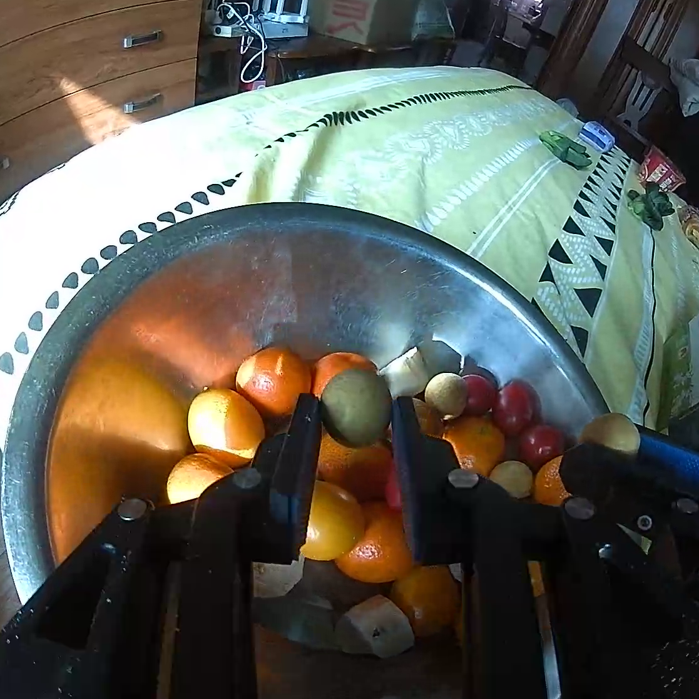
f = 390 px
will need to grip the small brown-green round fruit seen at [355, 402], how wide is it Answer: 2.0 cm wide.
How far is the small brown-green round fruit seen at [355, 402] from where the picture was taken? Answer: About 10.9 cm.
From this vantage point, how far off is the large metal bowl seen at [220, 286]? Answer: About 17.1 cm.
